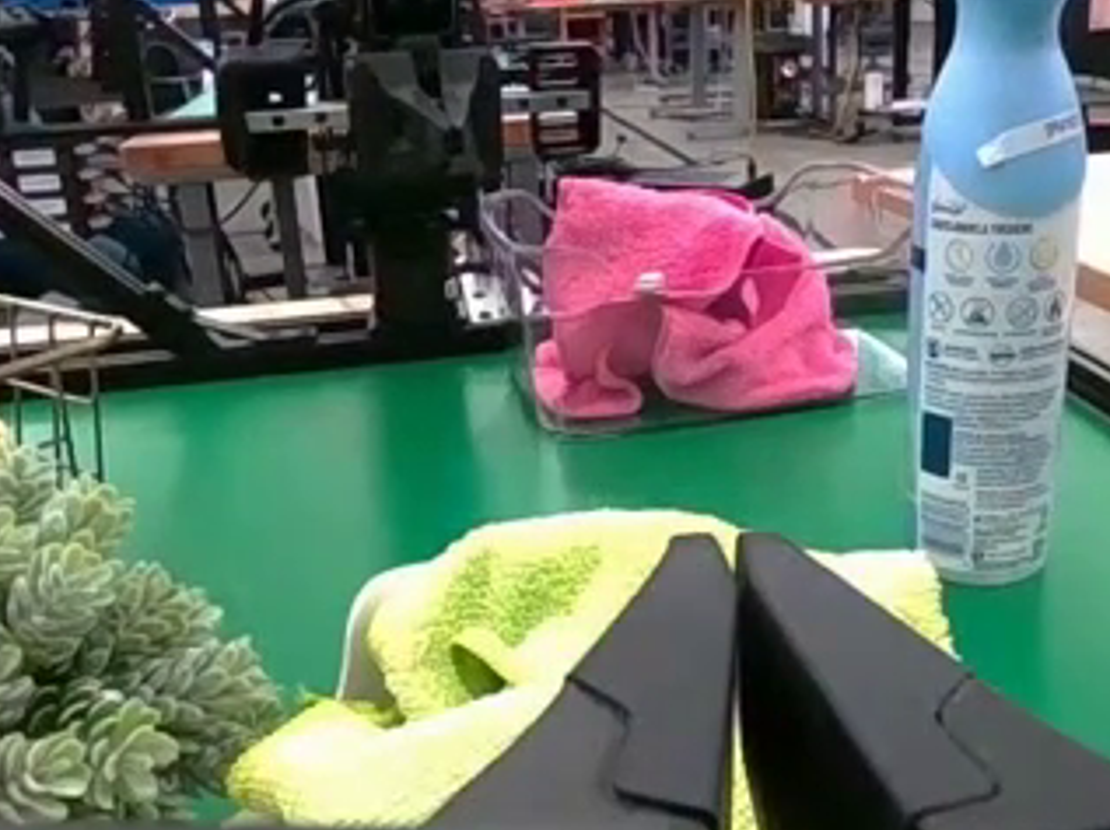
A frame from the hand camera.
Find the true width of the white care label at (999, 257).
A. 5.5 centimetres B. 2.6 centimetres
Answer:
A. 5.5 centimetres
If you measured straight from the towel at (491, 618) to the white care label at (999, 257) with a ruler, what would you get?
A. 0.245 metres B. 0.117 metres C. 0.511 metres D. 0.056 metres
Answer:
A. 0.245 metres
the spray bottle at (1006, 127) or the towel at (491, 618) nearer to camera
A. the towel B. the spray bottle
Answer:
A. the towel
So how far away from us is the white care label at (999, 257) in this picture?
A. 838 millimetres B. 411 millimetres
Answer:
B. 411 millimetres
